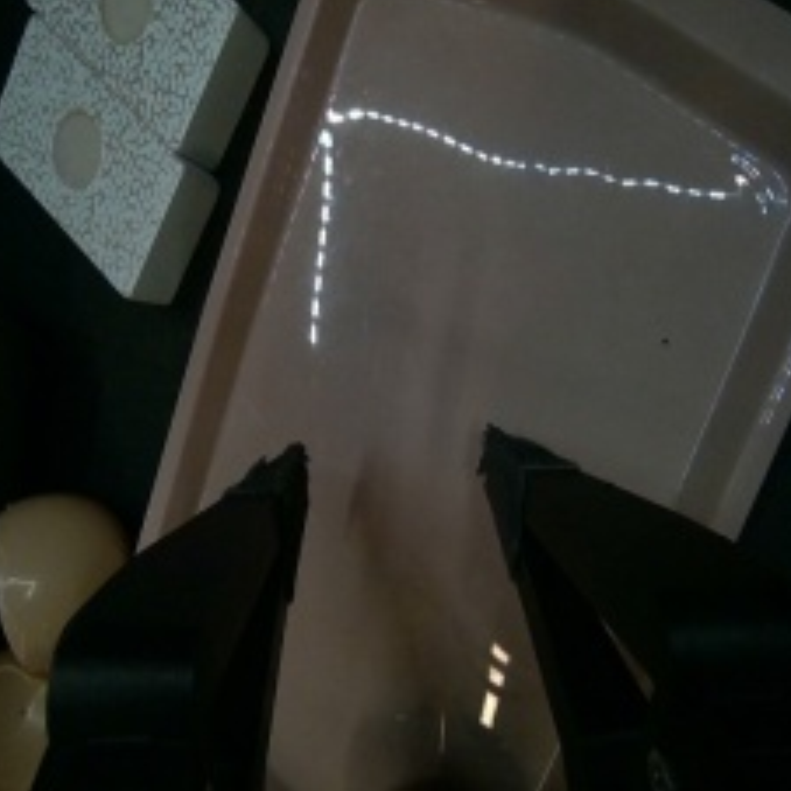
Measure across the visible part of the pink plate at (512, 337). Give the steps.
Real span ≈ 14.9 cm
Edge pixels: (206, 315), (758, 485)
Span in the image = √((758 - 206)² + (485 - 315)²) = 578 px
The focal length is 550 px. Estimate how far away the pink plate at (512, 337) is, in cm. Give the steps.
Depth = focal length × real span / span in the image = 550 × 14.9 / 578 = 14.2 cm
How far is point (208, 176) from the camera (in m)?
0.167
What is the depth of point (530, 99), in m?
0.145
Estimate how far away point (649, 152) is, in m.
0.137
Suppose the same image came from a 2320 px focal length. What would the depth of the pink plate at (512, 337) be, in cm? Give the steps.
Depth = focal length × real span / span in the image = 2320 × 14.9 / 578 = 59.8 cm
